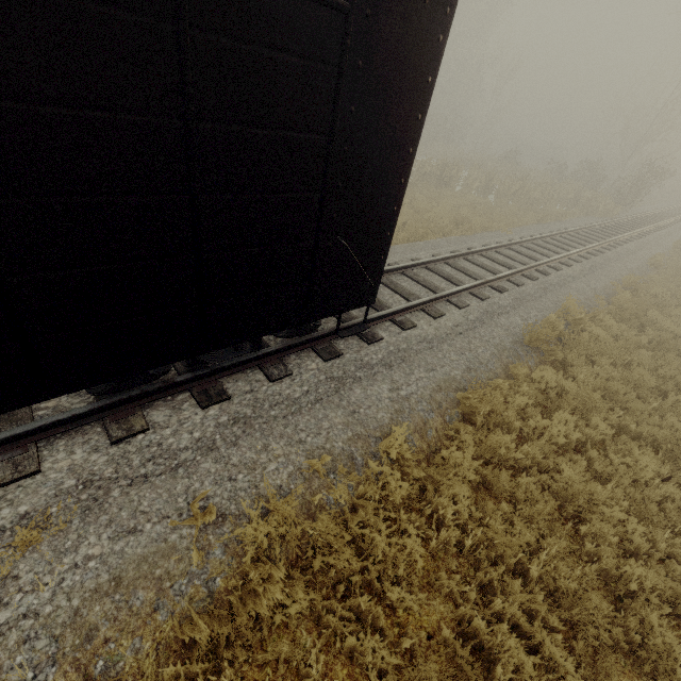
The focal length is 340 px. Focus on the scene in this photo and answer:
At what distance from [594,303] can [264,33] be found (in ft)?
39.4

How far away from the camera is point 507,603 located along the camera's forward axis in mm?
3564

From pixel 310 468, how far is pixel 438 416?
2451 mm

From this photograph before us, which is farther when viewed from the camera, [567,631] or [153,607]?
[567,631]

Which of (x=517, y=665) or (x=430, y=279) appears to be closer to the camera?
(x=517, y=665)

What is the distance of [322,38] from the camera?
2.71m

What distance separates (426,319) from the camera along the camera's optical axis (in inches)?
296

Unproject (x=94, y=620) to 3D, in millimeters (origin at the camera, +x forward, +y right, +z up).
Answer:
(2896, -2095, -2385)

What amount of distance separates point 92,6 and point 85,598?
4302 mm

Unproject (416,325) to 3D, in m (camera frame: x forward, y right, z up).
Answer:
(7.16, 1.60, 0.32)

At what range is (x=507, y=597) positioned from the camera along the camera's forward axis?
381cm

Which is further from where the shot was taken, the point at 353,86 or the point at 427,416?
the point at 427,416

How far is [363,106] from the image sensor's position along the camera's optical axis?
3279 millimetres

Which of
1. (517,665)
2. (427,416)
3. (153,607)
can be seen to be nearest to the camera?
(153,607)

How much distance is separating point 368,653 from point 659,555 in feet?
13.1

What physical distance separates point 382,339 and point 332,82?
435 cm

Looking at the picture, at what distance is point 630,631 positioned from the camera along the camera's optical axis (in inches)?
147

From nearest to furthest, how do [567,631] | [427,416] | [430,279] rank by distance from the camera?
[567,631], [427,416], [430,279]

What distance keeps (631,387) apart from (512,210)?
581 inches

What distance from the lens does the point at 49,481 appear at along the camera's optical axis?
3477 mm

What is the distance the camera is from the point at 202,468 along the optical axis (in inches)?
159

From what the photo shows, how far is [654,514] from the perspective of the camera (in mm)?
4734

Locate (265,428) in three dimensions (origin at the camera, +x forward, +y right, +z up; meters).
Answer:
(4.66, -1.03, -1.20)
